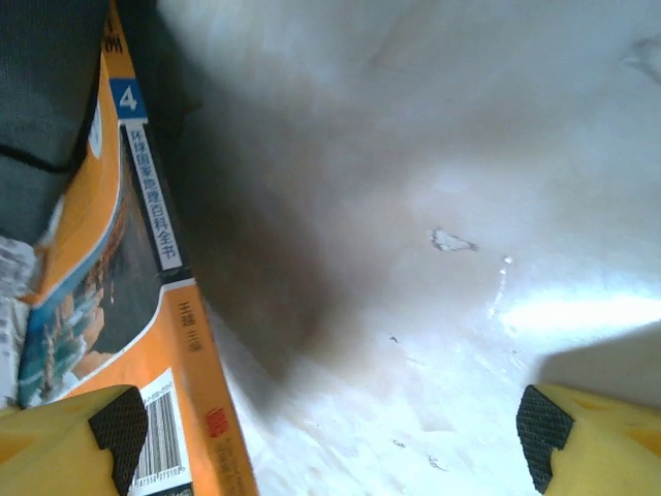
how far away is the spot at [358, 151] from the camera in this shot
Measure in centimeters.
10.5 centimeters
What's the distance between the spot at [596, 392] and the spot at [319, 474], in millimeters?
159 millimeters
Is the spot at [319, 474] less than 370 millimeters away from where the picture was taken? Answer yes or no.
yes
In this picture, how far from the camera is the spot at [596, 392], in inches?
3.3 inches
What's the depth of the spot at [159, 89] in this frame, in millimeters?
168 millimeters
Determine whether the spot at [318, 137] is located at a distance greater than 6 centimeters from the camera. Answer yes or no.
yes
